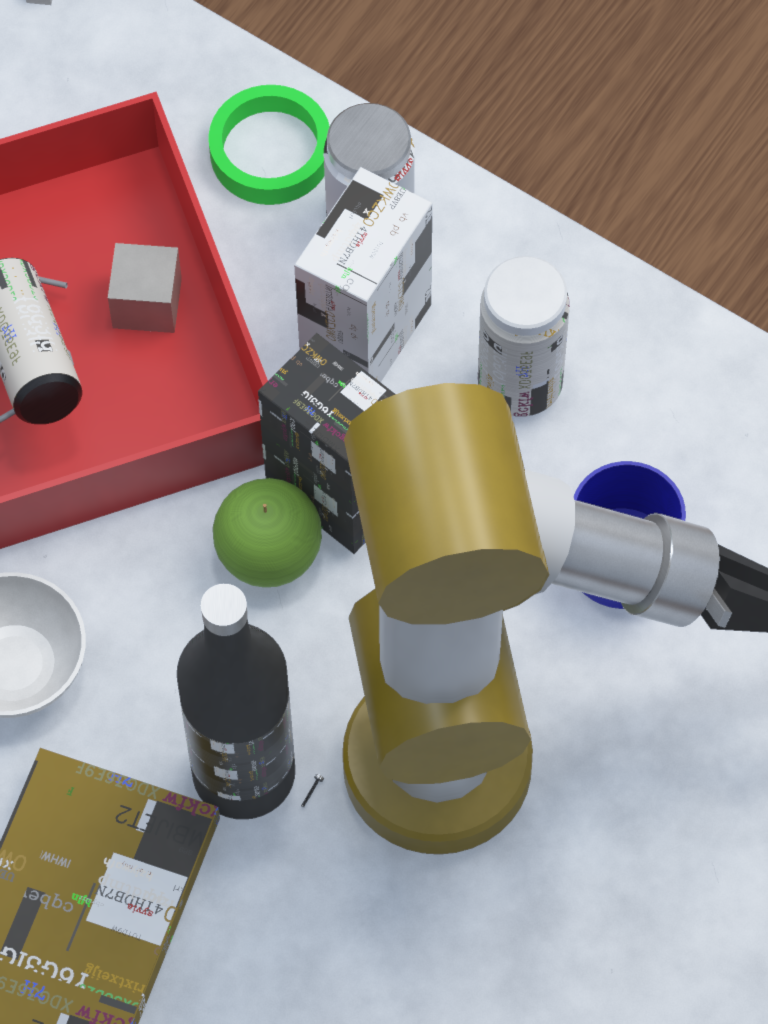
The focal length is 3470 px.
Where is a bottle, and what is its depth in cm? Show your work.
Pixel: (236, 710)
Edge pixels: (181, 708), (289, 694)
Span in pixels = √((289 - 181)² + (708 - 694)²) = 109 px
Physical span ≈ 7.5 cm
Depth = focal length × physical span / span in pixels = 3470 × 7.5 / 109 = 238.8 cm
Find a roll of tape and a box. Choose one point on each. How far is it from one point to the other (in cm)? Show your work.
Roll of tape: at (261, 104), depth ≈ 277.6 cm
Box: at (367, 273), depth ≈ 254.3 cm
Offset across the image ≈ 17.4 cm
Depth offset = 277.6 - 254.3 = 23.3 cm
Distance = √(offset across the image² + depth offset²) = √(17.4² + 23.3²) = 29.1 cm
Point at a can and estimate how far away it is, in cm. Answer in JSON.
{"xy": [33, 349], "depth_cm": 257.4}
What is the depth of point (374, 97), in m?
3.641
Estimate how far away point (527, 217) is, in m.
2.744
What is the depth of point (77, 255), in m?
2.729
